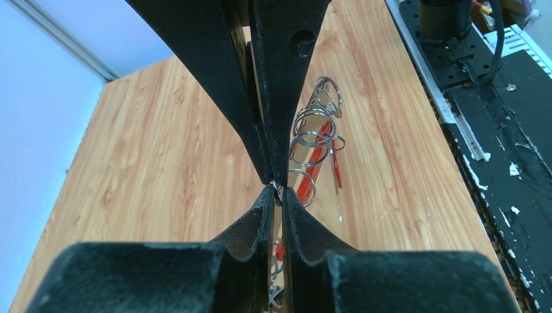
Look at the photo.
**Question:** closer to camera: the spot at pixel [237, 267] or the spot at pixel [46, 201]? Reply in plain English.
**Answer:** Of the two, the spot at pixel [237, 267] and the spot at pixel [46, 201], the one nearest the camera is the spot at pixel [237, 267].

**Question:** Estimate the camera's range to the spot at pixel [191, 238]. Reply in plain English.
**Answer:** The camera is separated from the spot at pixel [191, 238] by 397 mm.

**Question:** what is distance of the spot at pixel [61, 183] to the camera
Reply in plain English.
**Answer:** From the lens, the spot at pixel [61, 183] is about 614 mm away.

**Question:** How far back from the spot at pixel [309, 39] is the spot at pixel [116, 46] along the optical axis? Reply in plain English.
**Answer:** How much farther the spot at pixel [116, 46] is than the spot at pixel [309, 39] from the camera: 650 mm.

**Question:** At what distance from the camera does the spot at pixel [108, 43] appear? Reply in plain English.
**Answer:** The camera's distance to the spot at pixel [108, 43] comes out to 722 mm.

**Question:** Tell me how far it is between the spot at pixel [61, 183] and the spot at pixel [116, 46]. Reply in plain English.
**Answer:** Measured in 3D, the distance from the spot at pixel [61, 183] to the spot at pixel [116, 46] is 373 mm.

